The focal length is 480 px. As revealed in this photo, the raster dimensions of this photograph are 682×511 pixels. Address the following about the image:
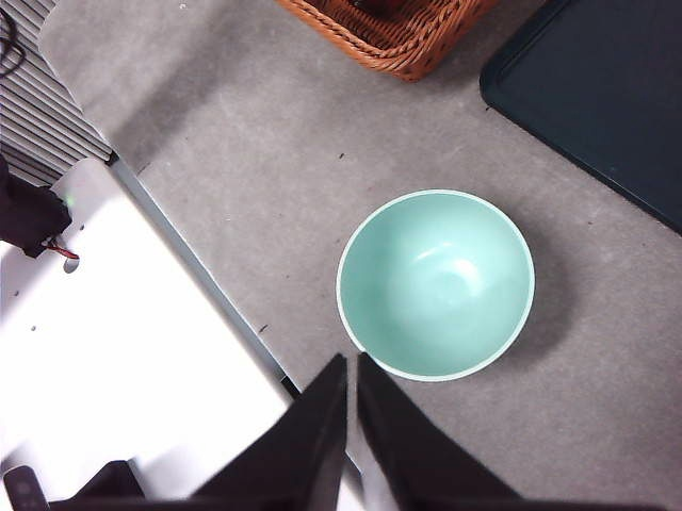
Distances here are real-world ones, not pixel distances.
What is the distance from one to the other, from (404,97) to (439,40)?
0.065 metres

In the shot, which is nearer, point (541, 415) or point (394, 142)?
point (541, 415)

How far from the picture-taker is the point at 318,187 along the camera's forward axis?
40.4 centimetres

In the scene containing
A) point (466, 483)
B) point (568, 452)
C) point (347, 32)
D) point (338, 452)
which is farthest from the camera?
point (347, 32)

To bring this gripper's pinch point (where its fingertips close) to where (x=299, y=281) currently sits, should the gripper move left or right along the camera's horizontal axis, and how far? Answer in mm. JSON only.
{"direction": "left", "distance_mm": 40}

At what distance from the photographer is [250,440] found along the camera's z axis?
35.2 centimetres

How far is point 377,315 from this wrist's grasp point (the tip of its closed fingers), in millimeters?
206

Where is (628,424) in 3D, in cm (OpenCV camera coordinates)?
(16.2, 9.9, 28.0)

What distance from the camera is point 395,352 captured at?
1.020 feet

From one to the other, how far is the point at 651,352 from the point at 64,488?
443mm

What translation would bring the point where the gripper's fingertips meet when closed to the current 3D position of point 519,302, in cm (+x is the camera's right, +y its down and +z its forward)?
(9.9, -0.1, 16.1)

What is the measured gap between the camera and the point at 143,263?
0.438 metres

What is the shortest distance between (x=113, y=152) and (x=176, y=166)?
122 millimetres

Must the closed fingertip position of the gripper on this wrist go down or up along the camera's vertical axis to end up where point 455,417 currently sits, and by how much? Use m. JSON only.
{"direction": "down", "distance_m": 0.077}

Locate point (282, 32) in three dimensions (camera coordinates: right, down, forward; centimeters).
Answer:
(-6.5, -21.8, 47.4)

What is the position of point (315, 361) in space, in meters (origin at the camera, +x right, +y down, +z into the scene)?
(-0.025, 0.080, 0.357)

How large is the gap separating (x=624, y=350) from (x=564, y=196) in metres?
0.109

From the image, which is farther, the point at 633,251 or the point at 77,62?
the point at 77,62

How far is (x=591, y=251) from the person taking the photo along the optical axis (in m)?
0.317

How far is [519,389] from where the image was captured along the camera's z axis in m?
0.306

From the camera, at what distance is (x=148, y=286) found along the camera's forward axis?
42.7 cm

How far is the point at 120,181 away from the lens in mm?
486

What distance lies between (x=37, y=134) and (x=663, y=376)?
1.620 meters

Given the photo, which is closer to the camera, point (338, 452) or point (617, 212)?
point (338, 452)

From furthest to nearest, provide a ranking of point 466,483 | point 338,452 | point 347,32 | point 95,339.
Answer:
point 95,339, point 347,32, point 338,452, point 466,483

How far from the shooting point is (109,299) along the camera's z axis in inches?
17.18

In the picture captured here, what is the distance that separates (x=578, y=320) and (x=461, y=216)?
0.324ft
